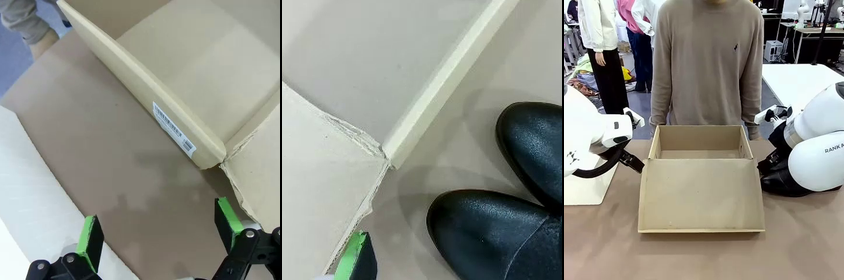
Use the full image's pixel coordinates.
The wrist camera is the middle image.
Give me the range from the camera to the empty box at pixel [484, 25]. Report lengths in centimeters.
The empty box at pixel [484, 25] sits about 15.4 cm away.
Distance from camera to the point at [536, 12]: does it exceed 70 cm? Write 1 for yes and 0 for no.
0
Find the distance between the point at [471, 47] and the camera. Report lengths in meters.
Around 0.160 m.
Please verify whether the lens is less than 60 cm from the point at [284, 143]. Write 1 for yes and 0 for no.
1
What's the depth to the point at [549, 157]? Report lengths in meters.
0.229 m from the camera.
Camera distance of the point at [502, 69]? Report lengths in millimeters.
The point at [502, 69] sits about 277 mm away.
